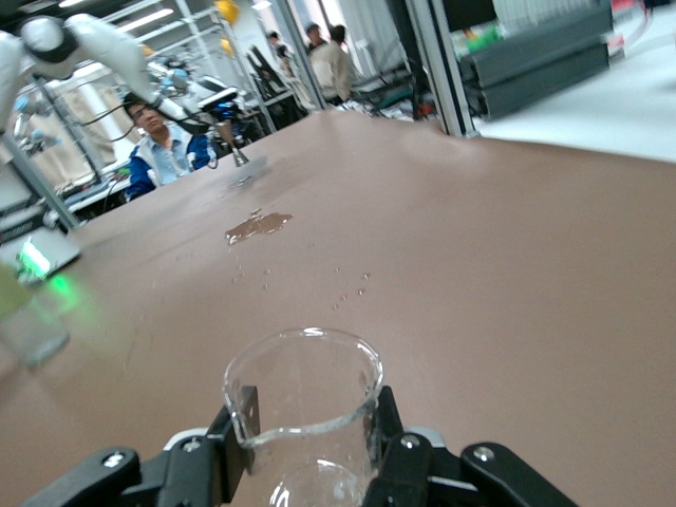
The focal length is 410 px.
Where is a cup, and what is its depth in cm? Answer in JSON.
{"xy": [311, 440], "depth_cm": 12.5}
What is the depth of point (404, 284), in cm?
41.2
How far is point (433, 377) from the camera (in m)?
0.297
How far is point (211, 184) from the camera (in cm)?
132.8
